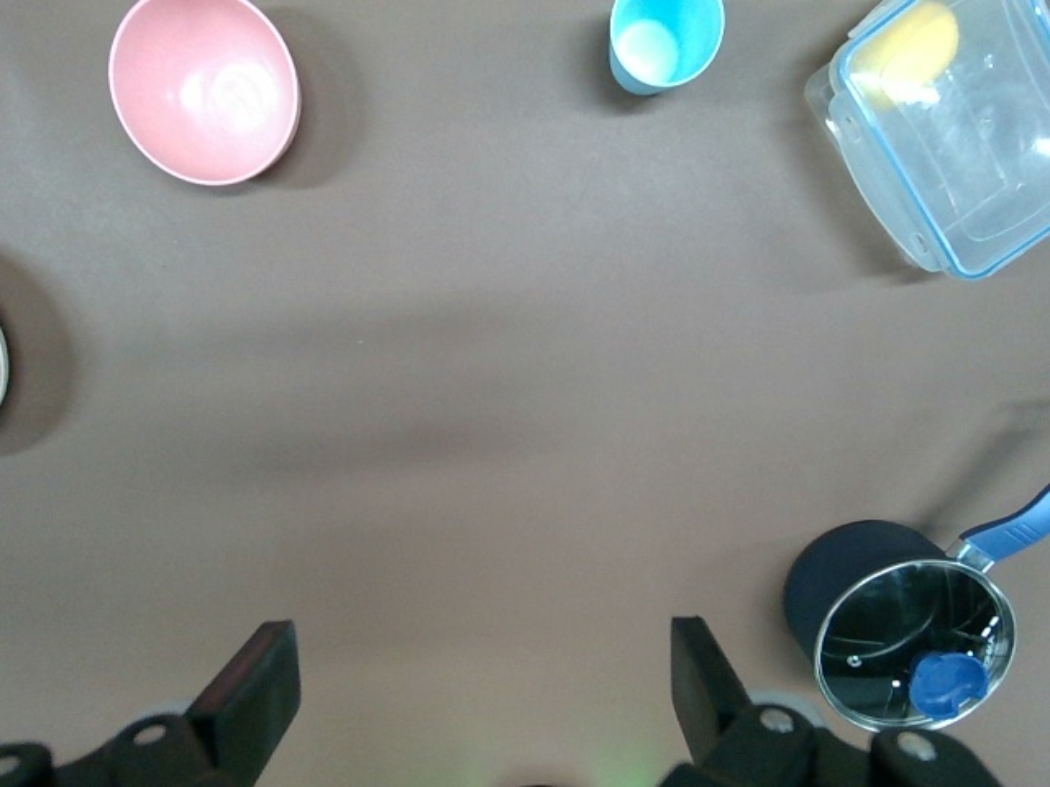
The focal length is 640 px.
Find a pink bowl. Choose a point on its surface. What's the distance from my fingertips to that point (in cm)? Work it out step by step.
Where the fingertips would meet: at (487, 627), depth ≈ 16.4 cm
Pink bowl: at (202, 69), depth ≈ 49.2 cm
Ahead = object depth − fingertip depth = 49.2 − 16.4 = 32.8 cm
Right of the fingertips ≈ -24.5 cm
Down from the fingertips ≈ -31.5 cm
Distance = √(ahead² + right² + down²) = √(32.8² + (-24.5)² + (-31.5)²) = 51.7 cm
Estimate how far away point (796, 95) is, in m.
0.51
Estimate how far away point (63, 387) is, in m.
0.57
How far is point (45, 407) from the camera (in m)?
0.57
